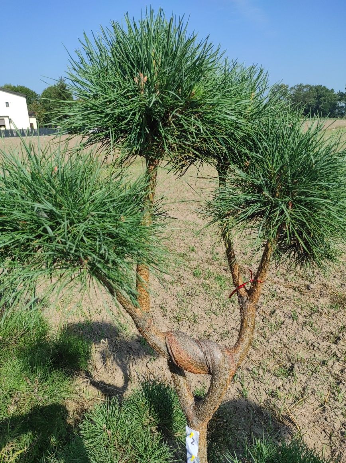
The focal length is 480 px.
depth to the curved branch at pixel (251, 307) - 120.4 centimetres.
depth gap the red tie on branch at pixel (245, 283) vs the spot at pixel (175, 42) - 26.8 centimetres.
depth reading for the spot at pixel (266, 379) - 173.7 centimetres.
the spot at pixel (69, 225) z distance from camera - 83.9 centimetres.
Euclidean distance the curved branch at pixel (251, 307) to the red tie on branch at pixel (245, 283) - 7.1 centimetres.
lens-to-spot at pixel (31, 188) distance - 85.1 centimetres.
